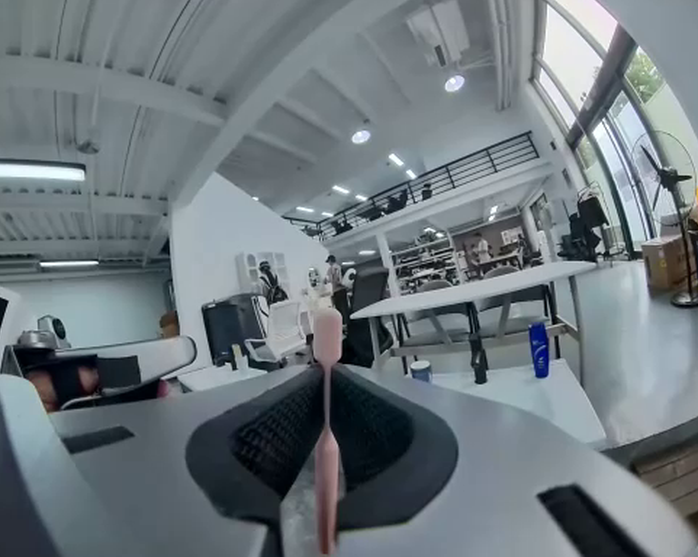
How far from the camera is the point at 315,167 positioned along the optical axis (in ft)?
22.405

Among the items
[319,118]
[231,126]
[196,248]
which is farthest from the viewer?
[319,118]

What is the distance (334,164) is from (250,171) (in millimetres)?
2823

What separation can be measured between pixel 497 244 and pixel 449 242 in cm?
133.4

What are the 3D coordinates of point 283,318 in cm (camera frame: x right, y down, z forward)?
(-62.0, 38.9, 202.7)

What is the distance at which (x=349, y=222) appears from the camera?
743.5cm

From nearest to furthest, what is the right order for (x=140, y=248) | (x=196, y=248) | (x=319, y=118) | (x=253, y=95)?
(x=253, y=95)
(x=196, y=248)
(x=140, y=248)
(x=319, y=118)

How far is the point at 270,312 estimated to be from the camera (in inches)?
74.00

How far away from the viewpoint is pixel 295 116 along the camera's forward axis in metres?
4.964

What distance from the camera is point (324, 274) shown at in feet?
18.320

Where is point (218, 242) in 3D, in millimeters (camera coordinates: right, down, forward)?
(-2156, -565, 3216)

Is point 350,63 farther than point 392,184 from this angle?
No

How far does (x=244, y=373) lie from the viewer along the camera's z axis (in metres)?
1.265

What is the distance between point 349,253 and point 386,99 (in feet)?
16.035

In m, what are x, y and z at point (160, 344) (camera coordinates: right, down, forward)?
(-0.126, 0.048, 0.116)

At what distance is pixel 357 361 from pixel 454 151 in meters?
6.134

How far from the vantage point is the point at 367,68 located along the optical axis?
149.94 inches

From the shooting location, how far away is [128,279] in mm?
3339

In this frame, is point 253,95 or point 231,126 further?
point 231,126

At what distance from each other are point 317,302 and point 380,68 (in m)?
5.736

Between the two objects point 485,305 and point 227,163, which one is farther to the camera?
point 227,163

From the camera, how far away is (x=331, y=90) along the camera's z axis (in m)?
4.385

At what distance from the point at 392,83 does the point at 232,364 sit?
6588 mm
